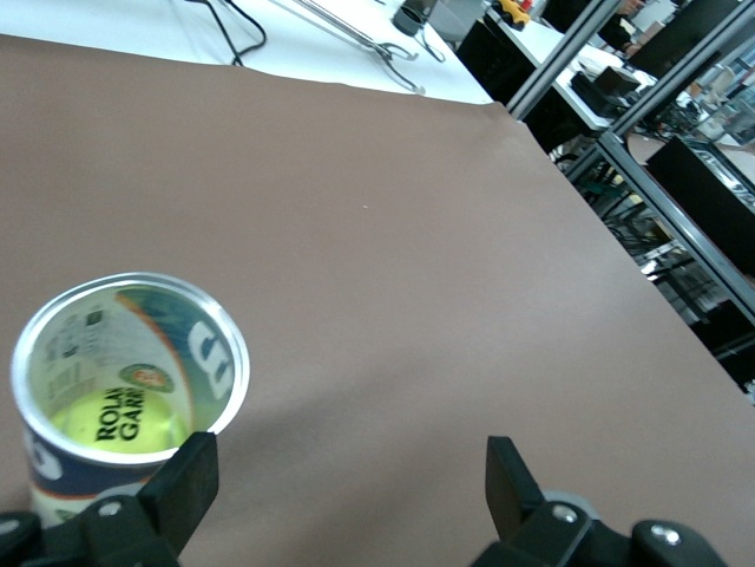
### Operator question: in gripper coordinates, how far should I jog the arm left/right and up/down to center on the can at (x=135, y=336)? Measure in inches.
left: 4.0 in; up: 1.5 in

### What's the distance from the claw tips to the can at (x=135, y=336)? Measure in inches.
4.5 in

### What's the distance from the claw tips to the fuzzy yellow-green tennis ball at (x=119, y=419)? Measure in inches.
4.8 in

